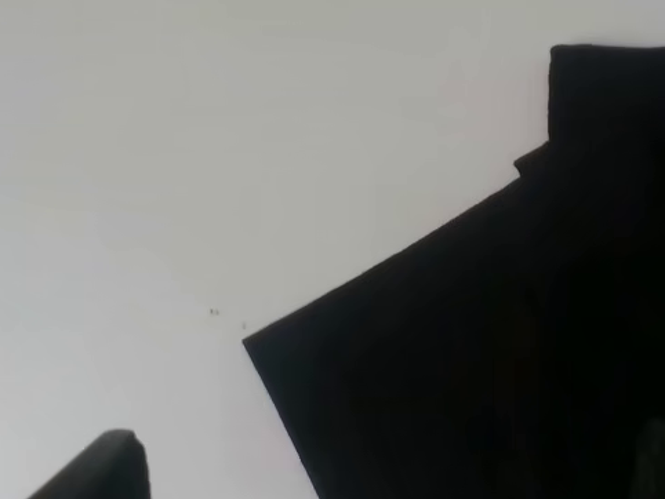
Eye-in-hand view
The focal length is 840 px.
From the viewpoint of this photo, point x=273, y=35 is 254 millimetres away.
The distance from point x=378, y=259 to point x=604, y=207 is 64 millimetres.
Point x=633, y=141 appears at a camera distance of 233 millimetres.
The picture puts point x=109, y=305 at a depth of 245 millimetres.
